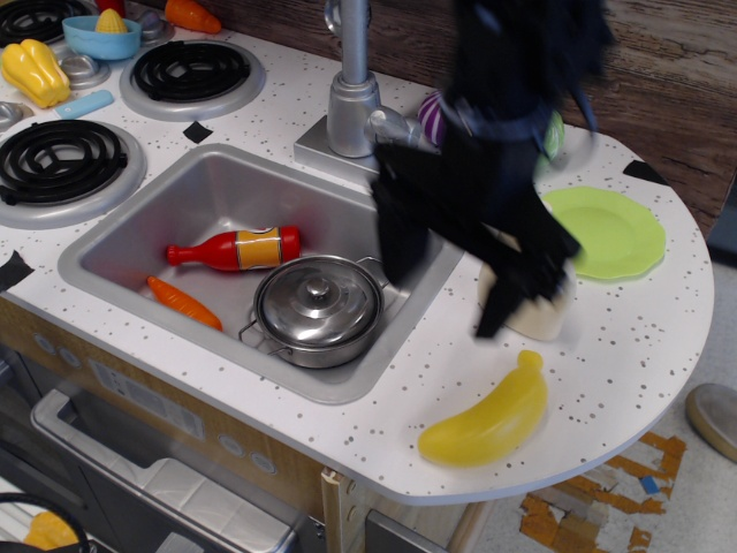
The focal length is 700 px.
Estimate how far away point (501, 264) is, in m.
0.301
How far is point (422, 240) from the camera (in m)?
0.354
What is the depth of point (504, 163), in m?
0.271
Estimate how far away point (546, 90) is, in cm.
24.4
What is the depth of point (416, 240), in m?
0.347
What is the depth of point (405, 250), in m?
0.343
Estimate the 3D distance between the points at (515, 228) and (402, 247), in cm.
6.5
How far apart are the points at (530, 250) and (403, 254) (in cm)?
6.9
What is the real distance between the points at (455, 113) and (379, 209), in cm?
7.1
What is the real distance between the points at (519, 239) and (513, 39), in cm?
8.3
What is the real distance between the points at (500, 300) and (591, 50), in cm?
11.0
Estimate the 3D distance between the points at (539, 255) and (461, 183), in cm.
4.6
